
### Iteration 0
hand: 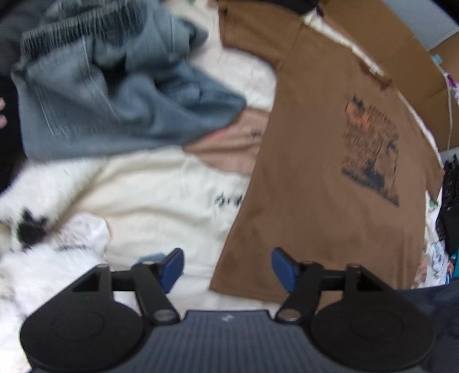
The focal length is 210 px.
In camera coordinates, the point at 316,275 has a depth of 8.3 cm.
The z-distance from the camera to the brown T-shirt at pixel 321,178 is 31.8 cm.
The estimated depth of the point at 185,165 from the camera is 27.2 cm.
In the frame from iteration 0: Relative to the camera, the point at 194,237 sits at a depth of 27.0 cm.
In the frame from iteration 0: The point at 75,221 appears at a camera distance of 21.4 cm.

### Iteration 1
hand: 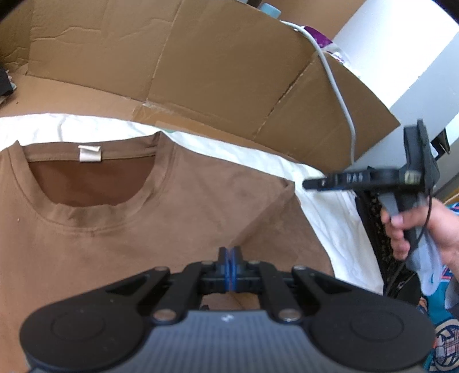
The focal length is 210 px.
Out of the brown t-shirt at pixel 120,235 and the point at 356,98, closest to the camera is the brown t-shirt at pixel 120,235.

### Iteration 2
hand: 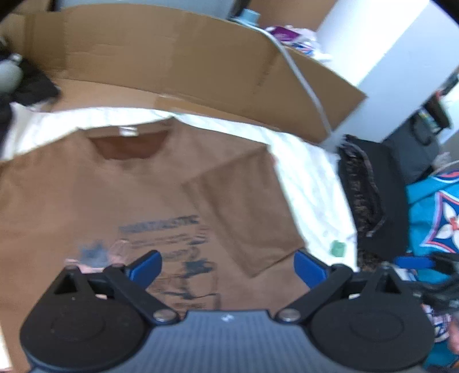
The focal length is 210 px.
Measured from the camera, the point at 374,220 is 34.7 cm away.
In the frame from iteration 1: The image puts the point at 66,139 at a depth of 17.5 cm.
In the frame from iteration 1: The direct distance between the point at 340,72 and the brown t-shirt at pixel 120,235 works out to 33.6 cm.

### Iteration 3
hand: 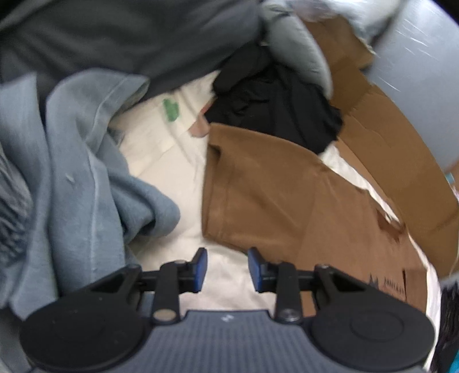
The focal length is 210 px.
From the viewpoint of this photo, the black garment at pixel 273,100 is 31.8 cm away.
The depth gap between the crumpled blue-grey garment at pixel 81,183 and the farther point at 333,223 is 20.2 cm.
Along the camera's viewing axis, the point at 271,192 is 27.6 cm out.
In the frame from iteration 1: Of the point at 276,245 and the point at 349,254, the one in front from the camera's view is the point at 276,245.
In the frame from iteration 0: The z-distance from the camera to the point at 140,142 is 24.5 cm.
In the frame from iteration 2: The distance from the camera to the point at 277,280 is 29.5 cm.
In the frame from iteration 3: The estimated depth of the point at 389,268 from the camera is 32.9 cm.
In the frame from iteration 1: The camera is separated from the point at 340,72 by 22.9 cm.
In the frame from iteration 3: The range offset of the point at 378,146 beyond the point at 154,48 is 26.3 cm.
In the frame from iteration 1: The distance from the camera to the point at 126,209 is 17.5 cm.
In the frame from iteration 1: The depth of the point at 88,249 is 13.9 cm.
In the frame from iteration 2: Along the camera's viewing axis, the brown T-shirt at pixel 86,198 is 24.8 cm out.
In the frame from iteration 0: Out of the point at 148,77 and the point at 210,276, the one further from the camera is the point at 210,276.
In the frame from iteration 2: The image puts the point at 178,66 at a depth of 36.3 cm.
